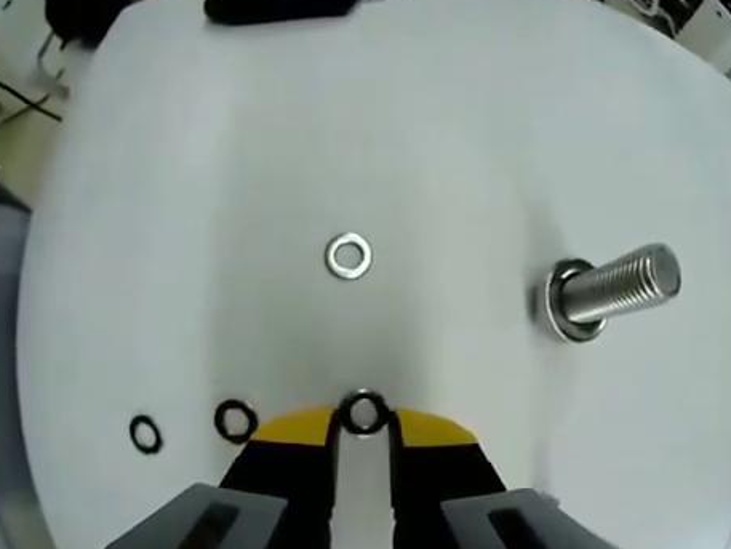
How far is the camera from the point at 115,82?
15.7 cm

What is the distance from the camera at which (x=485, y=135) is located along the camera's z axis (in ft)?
0.497

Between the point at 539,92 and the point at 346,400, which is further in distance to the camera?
the point at 539,92

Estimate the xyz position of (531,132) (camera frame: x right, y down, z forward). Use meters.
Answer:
(0.089, -0.075, 0.154)

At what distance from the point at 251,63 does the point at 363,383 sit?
0.176 metres

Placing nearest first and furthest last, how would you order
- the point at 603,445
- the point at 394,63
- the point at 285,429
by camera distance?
the point at 285,429 → the point at 603,445 → the point at 394,63

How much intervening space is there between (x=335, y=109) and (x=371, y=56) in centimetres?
4.6

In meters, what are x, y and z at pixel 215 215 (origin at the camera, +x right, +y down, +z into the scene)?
(-0.065, -0.026, 0.136)

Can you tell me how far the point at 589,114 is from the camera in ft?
0.531

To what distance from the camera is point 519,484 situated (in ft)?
0.375

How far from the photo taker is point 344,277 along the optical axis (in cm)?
13.2

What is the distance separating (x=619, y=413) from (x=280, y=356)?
0.162 meters

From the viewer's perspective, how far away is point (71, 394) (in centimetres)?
11.3

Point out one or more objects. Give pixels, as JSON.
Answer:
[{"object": "small dark metal ring washer", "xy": [362, 413]}]

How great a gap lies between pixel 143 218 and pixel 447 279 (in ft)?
0.461

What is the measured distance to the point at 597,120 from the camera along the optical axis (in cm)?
16.1

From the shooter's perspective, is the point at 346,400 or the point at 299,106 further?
the point at 299,106

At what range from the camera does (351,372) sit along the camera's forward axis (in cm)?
12.4
